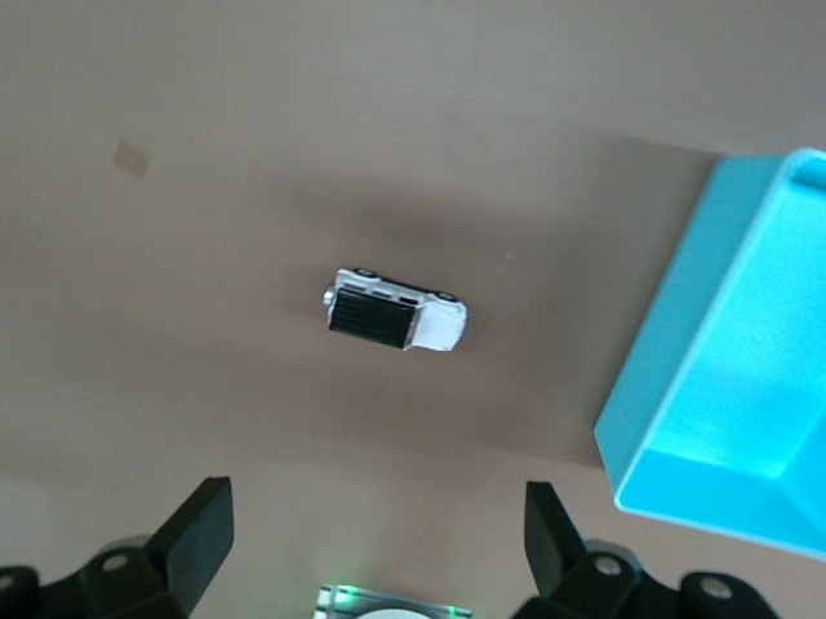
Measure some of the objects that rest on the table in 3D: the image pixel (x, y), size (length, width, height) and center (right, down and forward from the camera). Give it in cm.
white toy car: [362, 303], [12.4, 5.2, 5.1], [-1.5, -0.3, 46.0] cm

